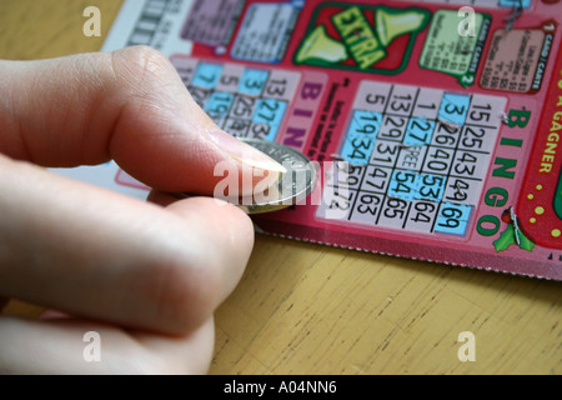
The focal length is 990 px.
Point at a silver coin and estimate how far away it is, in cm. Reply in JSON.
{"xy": [286, 181], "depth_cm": 19.9}
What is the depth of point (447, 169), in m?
0.200
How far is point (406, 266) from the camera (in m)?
0.192
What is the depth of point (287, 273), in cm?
19.6
